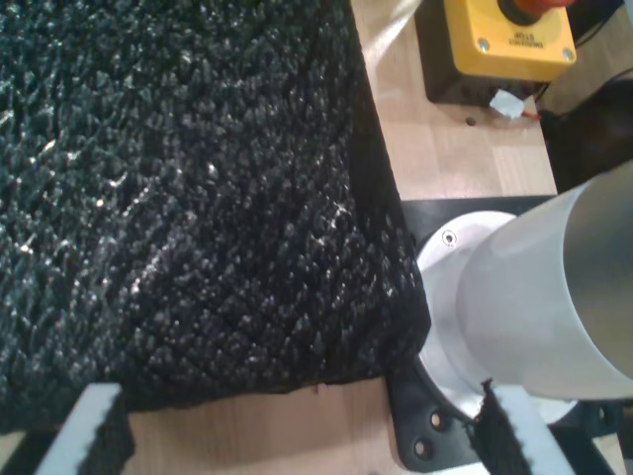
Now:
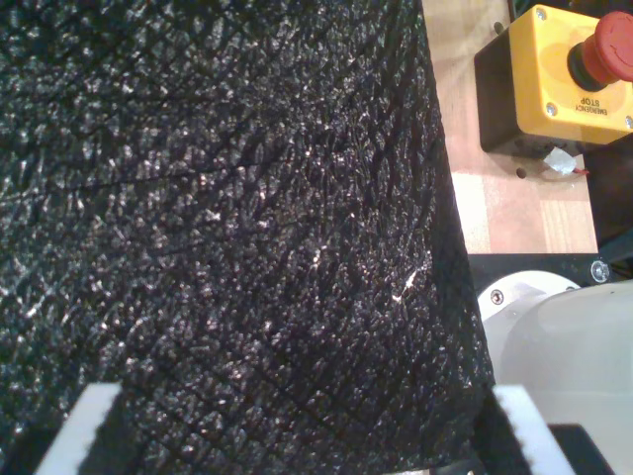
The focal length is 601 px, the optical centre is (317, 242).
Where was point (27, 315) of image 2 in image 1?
out of view
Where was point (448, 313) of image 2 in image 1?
[367, 225]
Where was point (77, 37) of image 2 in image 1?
out of view
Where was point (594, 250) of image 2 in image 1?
[553, 192]
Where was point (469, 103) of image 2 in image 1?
[412, 56]
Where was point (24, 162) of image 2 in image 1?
out of view
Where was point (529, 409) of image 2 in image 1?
on the gripper
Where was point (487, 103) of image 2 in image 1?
[428, 54]
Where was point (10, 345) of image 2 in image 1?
out of view
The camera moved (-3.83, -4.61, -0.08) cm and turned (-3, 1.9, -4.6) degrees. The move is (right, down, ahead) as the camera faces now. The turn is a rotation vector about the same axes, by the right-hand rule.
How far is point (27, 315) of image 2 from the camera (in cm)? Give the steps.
Same point in image 1: out of view, so can't triangulate
Depth by eye: about 18.2 cm
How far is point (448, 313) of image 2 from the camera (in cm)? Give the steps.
Same point in image 1: (367, 225)
Lens distortion: small
With the camera's turn undone = (367, 225) rotated by (3, -1.9, 4.6) degrees = (350, 197)
Disparity in y = 197 - 313 = -116 px
Pixels from centre = 197 - 242 = -45 px
Depth = (focal length * move down - pixels from centre * move ahead) / disparity = (601 * (-4.61) - (-45) * (-0.08)) / (-116) = (-2770.61 - 3.6) / (-116) = -2774.21 / (-116) = 23.9 cm
